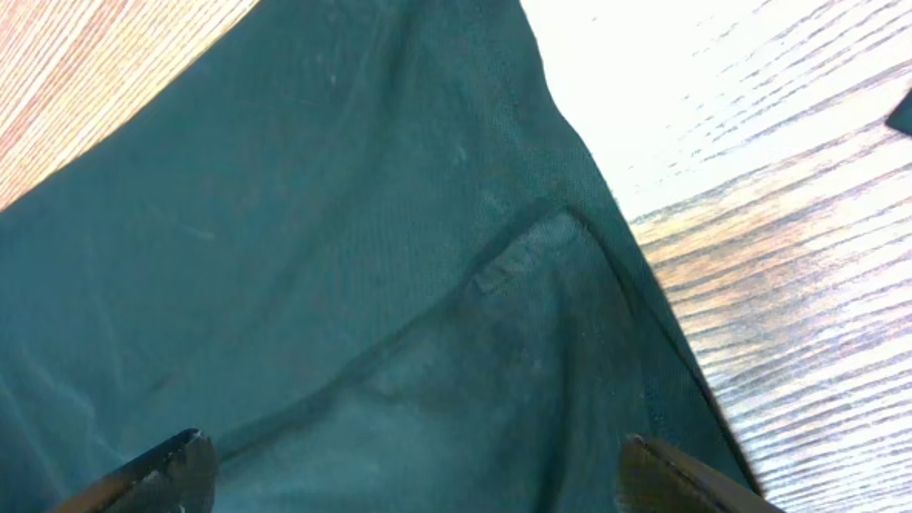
Operator: Distance from the end of the fingers to the cloth at column 324, row 274, please.
Robot: 14.7 cm
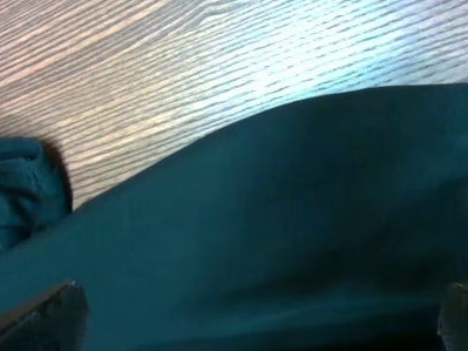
Operator: Distance from the end of the fingers to the cloth at column 268, row 257, please.
Robot: 13.9 cm
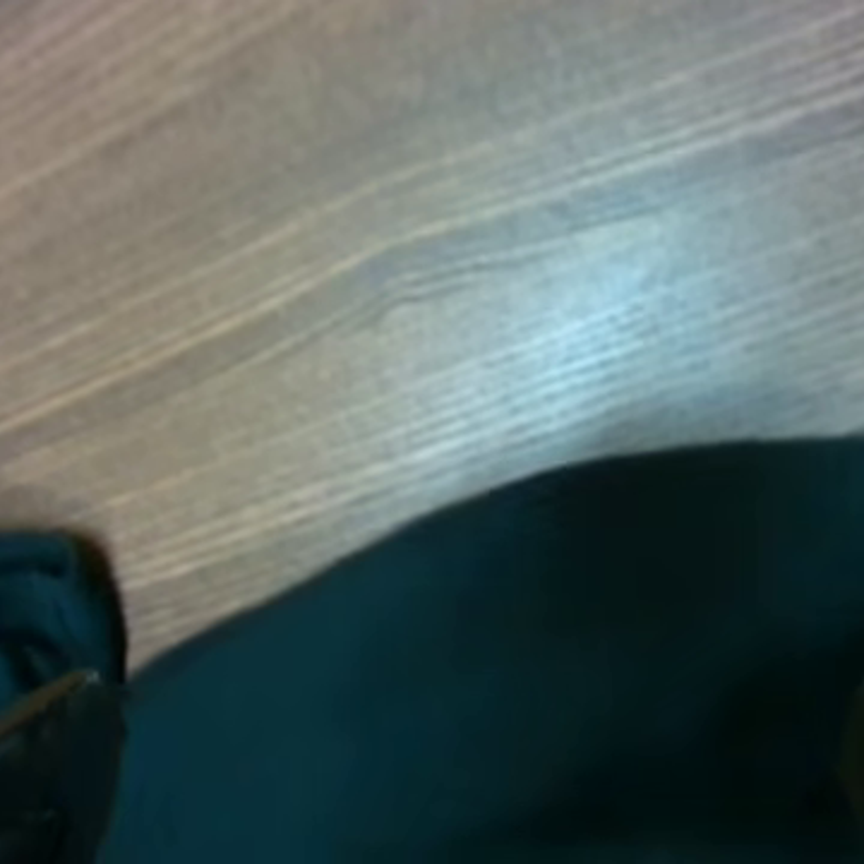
Operator: Distance from the end of the fingers to the black cloth at column 546, row 687, please.
Robot: 15.0 cm
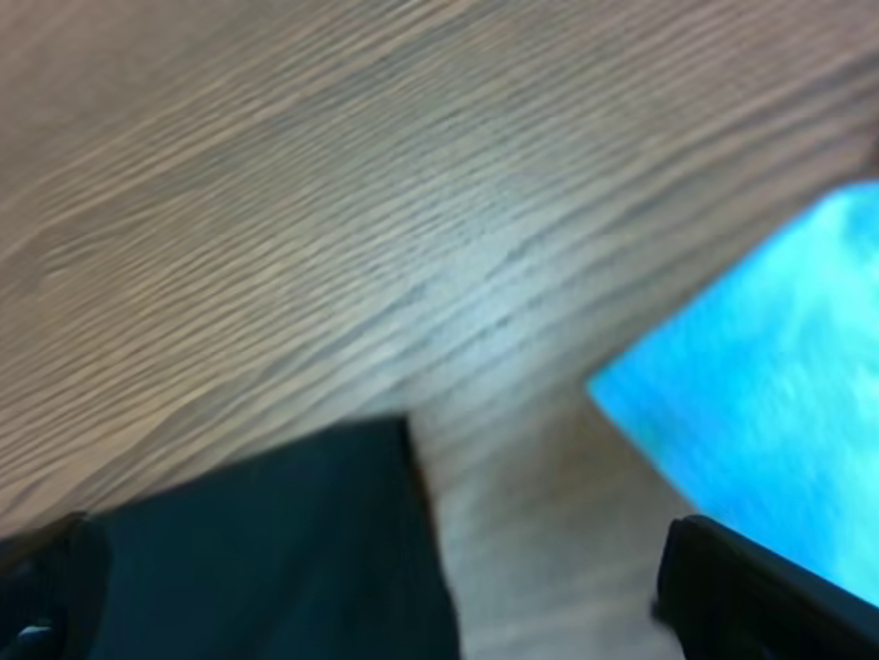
Operator: Distance from the end of the fingers to the black cloth at column 273, row 560, please.
Robot: 15.6 cm
